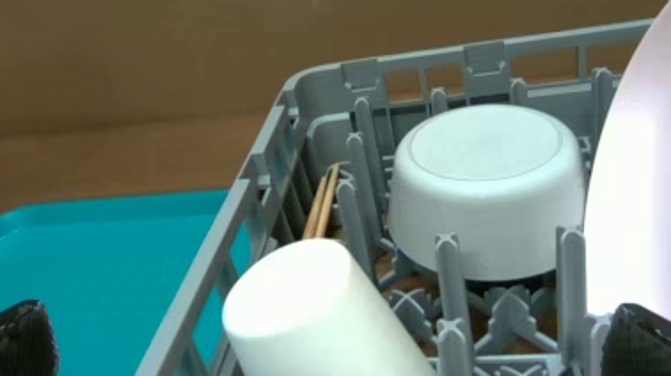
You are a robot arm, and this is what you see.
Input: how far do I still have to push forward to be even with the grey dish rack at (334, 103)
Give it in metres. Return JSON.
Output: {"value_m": 0.358}
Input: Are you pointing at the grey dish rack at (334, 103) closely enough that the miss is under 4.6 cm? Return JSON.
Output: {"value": false}
